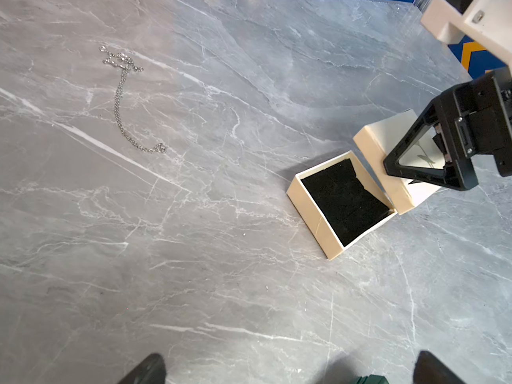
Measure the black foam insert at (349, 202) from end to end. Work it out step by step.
Real span ≈ 7.5 cm
Edge pixels: (327, 167), (367, 229)
Apparent span = sqrt((367 - 327)^2 + (229 - 167)^2) = 74 px
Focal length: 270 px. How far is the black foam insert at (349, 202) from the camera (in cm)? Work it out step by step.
Distance from the camera = focal length * real span / apparent span = 270 * 7.5 / 74 = 27.4 cm
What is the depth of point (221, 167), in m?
0.281
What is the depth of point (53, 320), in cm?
18.8
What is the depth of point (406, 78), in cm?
47.4
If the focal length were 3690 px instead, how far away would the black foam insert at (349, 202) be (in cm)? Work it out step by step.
Distance from the camera = focal length * real span / apparent span = 3690 * 7.5 / 74 = 374.0 cm
